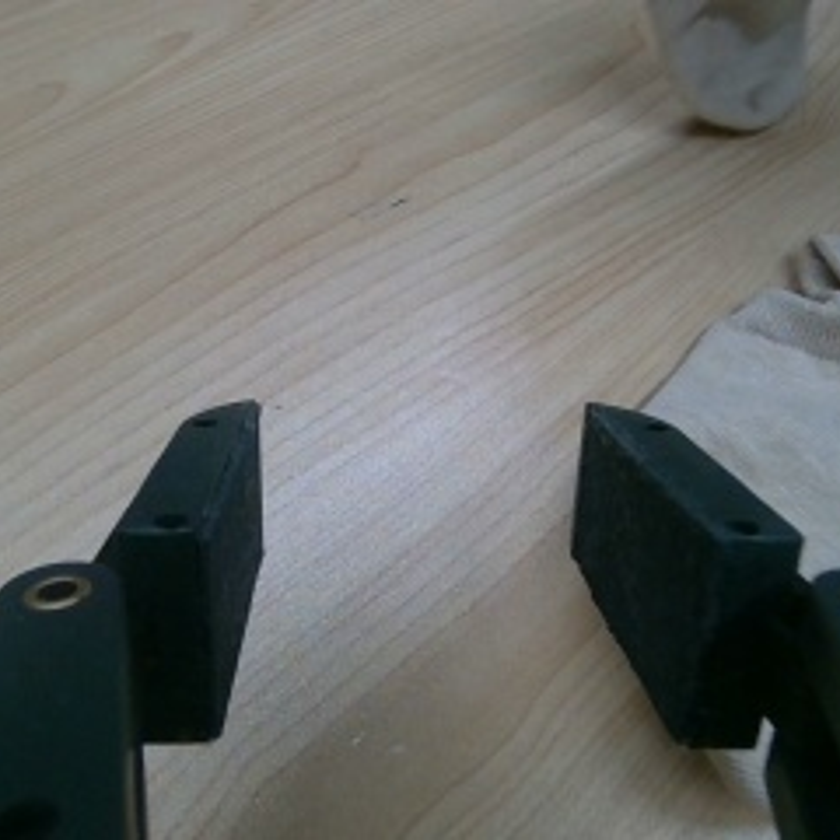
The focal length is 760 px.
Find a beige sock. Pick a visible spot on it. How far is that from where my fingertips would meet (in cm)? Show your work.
Where the fingertips would meet: at (411, 471), depth ≈ 11.4 cm
Beige sock: at (729, 43), depth ≈ 22.5 cm
Ahead = object depth - fingertip depth = 22.5 - 11.4 = 11.1 cm
Right of the fingertips ≈ 10.5 cm
Down from the fingertips ≈ -12.0 cm
Straight-line distance = √(ahead² + right² + down²) = √(11.1² + 10.5² + (-12.0)²) = 19.4 cm
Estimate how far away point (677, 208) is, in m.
0.22
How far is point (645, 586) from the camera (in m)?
0.09
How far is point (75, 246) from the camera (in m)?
0.21
